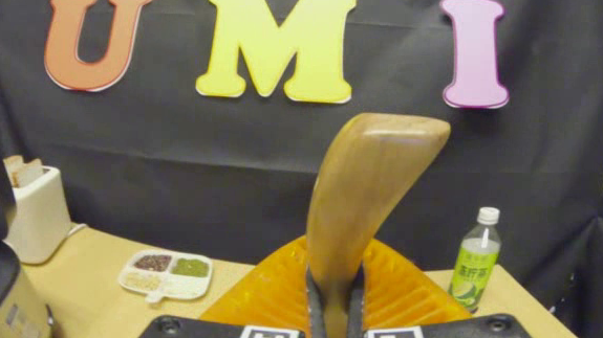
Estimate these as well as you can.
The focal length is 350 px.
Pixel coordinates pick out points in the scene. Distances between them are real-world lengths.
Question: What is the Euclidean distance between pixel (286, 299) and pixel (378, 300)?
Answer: Somewhere around 2.8 cm.

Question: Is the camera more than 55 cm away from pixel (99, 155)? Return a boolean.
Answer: true

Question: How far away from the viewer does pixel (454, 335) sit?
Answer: It's roughly 6.9 cm from the lens.

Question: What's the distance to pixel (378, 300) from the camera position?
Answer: 9.8 cm or so.

